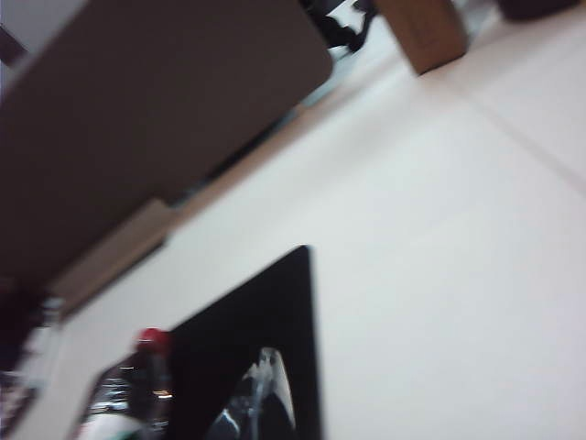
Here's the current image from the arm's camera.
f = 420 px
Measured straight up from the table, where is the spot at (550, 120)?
Its height is 0.000 metres.
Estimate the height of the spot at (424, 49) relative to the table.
It's 0.030 metres up.
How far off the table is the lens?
The camera is at 0.210 metres.
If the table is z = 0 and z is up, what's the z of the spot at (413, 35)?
It's 0.052 metres up.
